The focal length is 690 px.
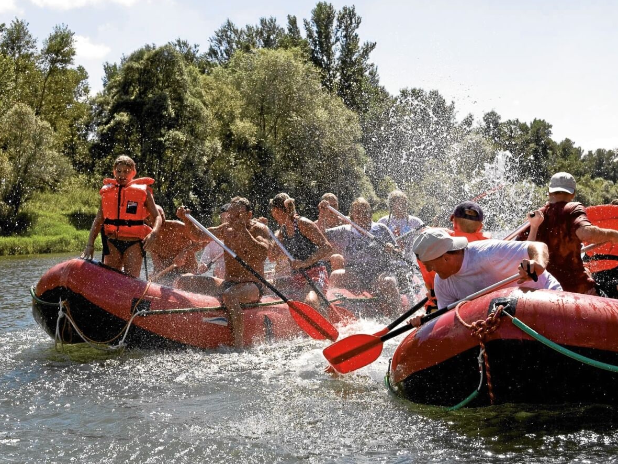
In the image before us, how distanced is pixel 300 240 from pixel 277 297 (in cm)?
76

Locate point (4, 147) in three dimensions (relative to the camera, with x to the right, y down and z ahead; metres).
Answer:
(-12.06, -3.33, 27.42)

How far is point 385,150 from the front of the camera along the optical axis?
1377 inches

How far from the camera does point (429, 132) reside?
119ft

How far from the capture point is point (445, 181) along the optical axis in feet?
102

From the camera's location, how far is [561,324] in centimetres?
378

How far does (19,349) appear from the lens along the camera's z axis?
282 inches

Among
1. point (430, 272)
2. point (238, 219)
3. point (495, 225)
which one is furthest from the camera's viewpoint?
point (495, 225)

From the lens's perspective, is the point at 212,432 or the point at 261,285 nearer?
the point at 212,432

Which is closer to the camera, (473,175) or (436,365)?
(436,365)

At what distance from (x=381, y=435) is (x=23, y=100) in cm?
3465

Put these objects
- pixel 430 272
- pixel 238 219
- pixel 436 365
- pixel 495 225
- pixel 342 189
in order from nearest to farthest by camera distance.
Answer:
pixel 436 365 → pixel 430 272 → pixel 238 219 → pixel 495 225 → pixel 342 189

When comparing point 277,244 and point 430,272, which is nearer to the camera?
point 430,272

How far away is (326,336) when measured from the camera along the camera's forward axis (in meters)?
6.73

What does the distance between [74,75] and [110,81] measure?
608 inches

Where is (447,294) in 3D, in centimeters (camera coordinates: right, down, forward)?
(90, 40, 448)

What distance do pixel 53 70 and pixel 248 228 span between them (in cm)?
3430

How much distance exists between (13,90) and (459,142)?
21.7 m

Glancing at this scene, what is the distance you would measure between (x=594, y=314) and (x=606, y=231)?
3.12ft

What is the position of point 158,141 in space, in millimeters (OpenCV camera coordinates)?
(-5844, -3521, 26798)

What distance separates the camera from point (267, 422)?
4.68m

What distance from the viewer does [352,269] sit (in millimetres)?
8295

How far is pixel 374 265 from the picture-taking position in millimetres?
8342
